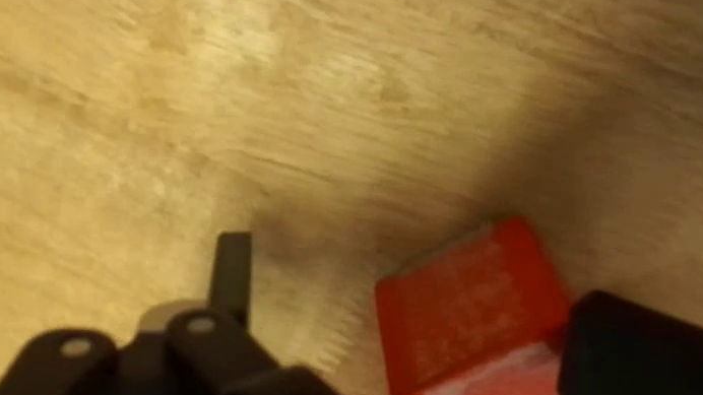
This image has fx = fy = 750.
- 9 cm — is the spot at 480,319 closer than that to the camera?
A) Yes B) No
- B
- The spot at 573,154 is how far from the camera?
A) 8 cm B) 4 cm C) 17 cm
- C
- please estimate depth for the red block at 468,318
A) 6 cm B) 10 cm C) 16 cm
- C
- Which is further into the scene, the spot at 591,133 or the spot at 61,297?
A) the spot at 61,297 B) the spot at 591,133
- A
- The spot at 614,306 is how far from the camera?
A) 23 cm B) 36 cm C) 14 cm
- C
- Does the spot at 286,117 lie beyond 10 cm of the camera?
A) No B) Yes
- B
